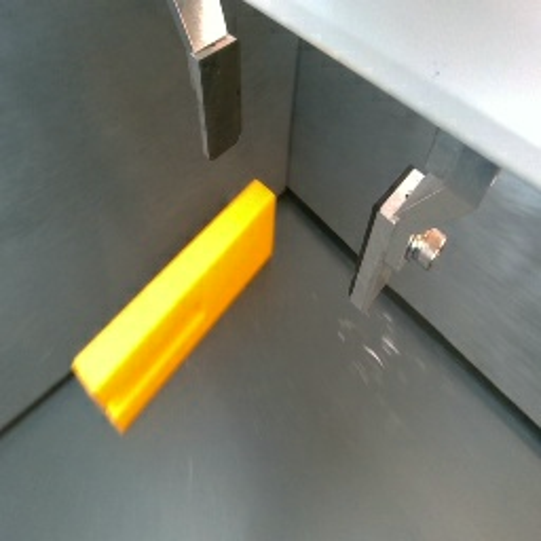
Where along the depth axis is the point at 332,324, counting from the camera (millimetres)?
254 mm from the camera.
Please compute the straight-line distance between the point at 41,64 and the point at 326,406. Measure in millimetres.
Close to 245 mm.
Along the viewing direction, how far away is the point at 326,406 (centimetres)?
Estimated at 22.5 cm.
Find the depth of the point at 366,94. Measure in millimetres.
Its depth is about 274 mm.
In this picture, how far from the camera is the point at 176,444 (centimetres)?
I'd say 21.0 cm.
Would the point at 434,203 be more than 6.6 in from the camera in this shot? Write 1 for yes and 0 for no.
0
